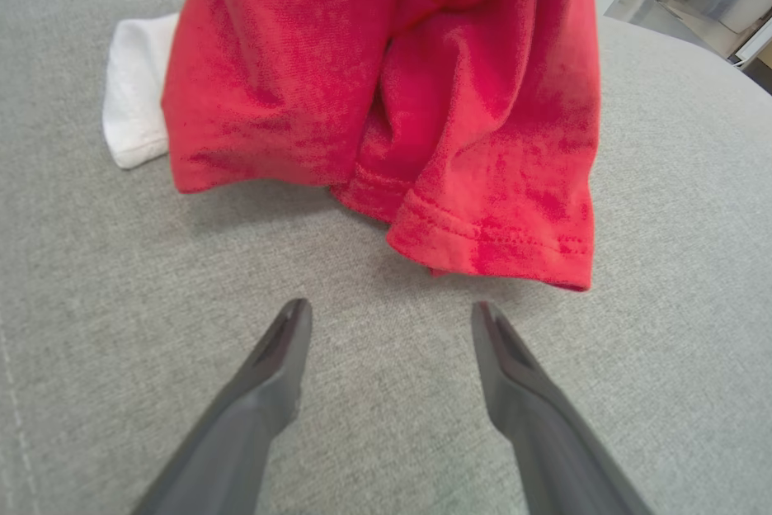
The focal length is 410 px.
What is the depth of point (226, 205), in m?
0.141
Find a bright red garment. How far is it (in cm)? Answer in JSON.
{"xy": [406, 95], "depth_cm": 12.1}
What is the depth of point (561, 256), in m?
0.135
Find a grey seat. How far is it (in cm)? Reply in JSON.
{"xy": [131, 278], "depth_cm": 12.5}
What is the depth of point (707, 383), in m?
0.168
